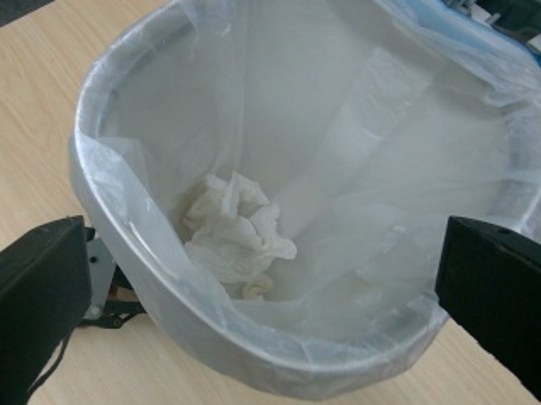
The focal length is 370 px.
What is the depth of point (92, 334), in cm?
35.3
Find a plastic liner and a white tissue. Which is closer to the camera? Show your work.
Plastic liner: pixel (367, 104), depth ≈ 25.6 cm
White tissue: pixel (234, 244), depth ≈ 34.4 cm
Compare the depths: 25.6 < 34.4
Closer to the camera: plastic liner
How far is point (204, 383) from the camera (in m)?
0.341
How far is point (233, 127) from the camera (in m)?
0.313
